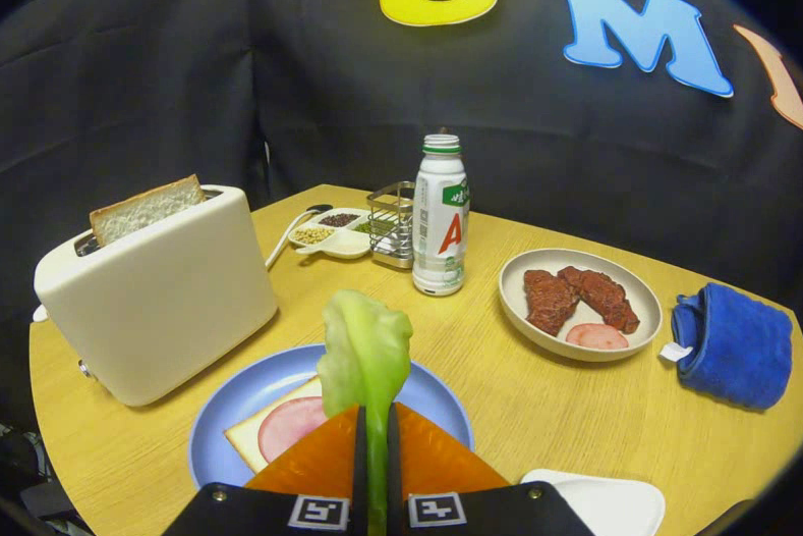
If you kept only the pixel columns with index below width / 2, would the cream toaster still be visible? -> yes
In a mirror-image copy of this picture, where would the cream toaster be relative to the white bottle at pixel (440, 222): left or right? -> right
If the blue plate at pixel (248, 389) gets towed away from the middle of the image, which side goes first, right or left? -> left
